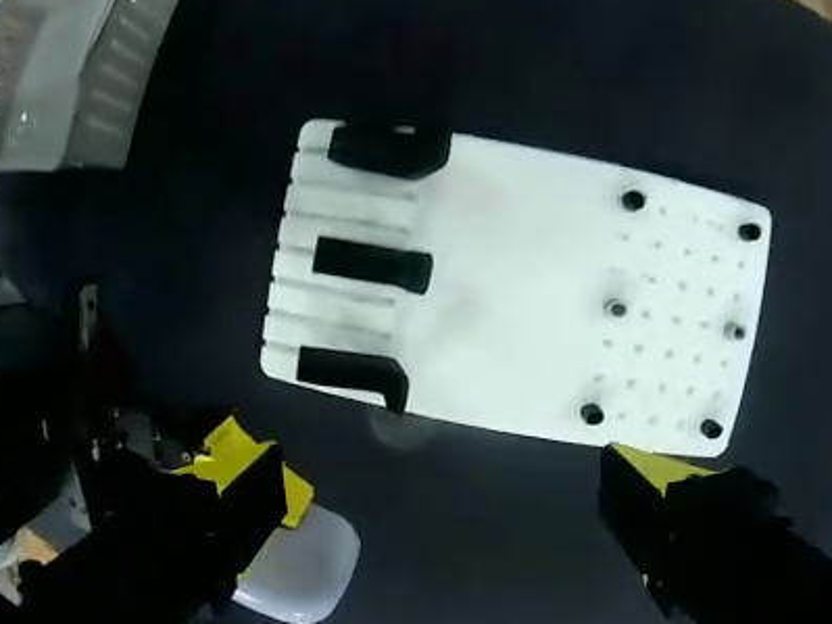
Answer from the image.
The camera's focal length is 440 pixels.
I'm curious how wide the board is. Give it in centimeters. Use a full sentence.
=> Side to side, the width of the board is about 15.8 centimeters.
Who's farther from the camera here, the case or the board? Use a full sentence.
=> Between the case and the board, the greater distance from the camera belongs to the board.
